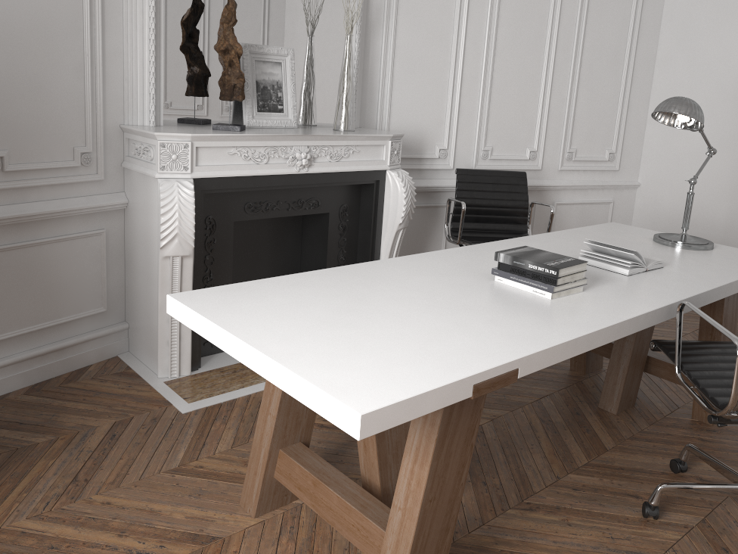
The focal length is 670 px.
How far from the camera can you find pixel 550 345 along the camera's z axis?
1823 mm

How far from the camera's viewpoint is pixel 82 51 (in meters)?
2.89

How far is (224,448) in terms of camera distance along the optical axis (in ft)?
8.65

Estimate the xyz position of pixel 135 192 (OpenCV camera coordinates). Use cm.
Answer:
(-110, -40, 314)

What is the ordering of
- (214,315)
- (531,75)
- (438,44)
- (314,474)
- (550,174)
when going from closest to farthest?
(214,315) → (314,474) → (438,44) → (531,75) → (550,174)

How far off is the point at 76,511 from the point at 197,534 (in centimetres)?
41

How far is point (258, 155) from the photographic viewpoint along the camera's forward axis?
3.21m

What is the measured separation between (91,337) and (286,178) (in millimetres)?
1203

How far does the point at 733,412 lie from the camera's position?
6.78 ft

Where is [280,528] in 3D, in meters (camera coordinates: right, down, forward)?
(-0.28, 0.81, 2.23)

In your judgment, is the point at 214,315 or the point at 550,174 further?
the point at 550,174

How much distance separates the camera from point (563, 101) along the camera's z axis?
15.5 feet

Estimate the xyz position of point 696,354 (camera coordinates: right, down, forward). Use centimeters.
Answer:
(116, 27, 239)

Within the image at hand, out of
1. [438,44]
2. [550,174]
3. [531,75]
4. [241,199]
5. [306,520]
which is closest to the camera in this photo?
[306,520]

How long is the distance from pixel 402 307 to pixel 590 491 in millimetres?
1100

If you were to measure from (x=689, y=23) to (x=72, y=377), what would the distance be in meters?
4.68

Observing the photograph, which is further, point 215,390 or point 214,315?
point 215,390

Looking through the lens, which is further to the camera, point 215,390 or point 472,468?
point 215,390

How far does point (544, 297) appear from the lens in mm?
2244

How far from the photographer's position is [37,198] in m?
2.88

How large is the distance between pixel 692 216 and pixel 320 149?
10.2 ft

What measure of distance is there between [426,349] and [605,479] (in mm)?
1282

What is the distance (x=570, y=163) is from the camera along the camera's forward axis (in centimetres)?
491
